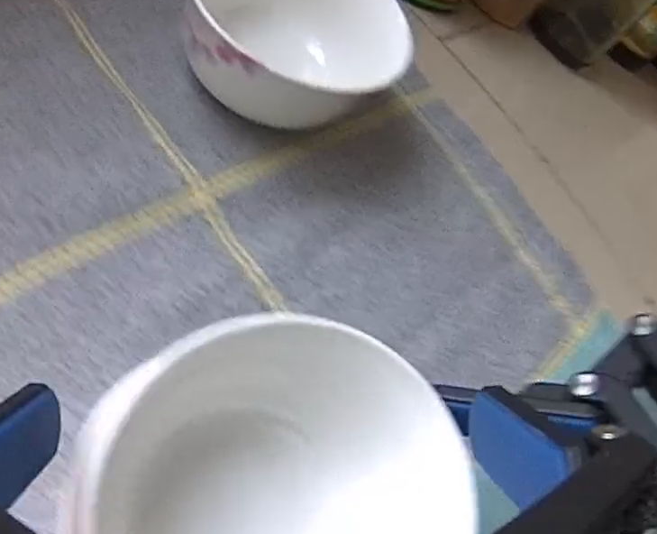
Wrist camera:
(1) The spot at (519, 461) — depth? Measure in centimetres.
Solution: 12.1 centimetres
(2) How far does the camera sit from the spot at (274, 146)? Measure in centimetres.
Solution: 31.1 centimetres
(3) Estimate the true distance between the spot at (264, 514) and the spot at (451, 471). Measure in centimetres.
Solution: 5.1 centimetres
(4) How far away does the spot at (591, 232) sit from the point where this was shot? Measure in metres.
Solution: 0.409 metres
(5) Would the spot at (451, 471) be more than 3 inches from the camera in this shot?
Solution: yes
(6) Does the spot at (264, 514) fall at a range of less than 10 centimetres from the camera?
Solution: no
